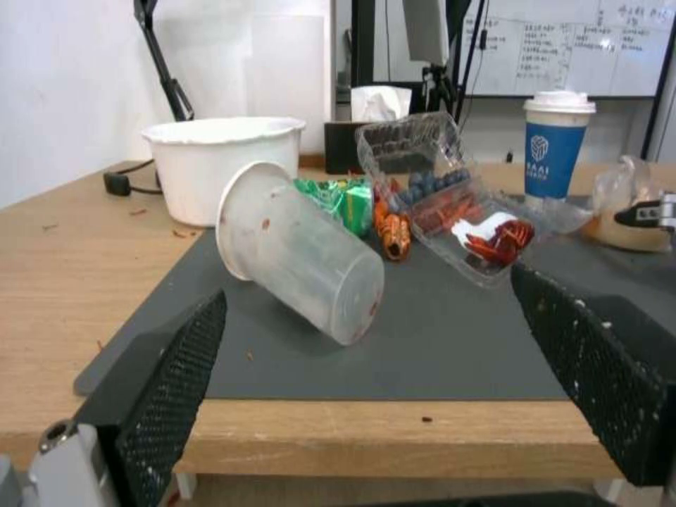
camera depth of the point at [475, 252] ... 36.8 centimeters
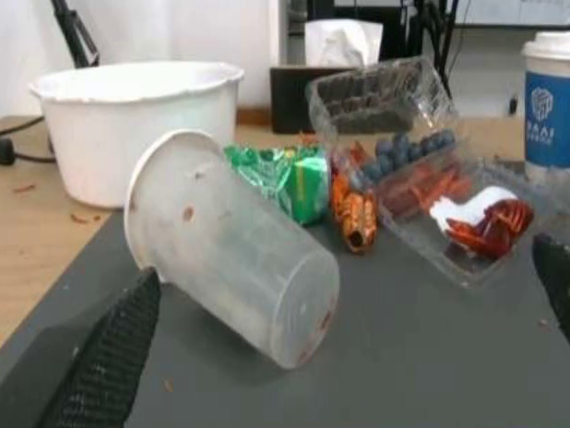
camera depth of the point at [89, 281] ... 35.5 centimeters
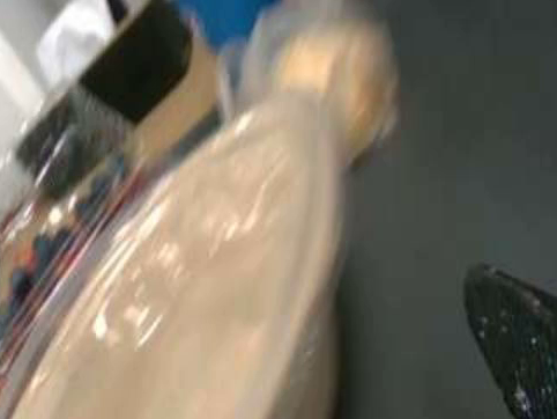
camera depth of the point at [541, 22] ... 29.4 centimeters
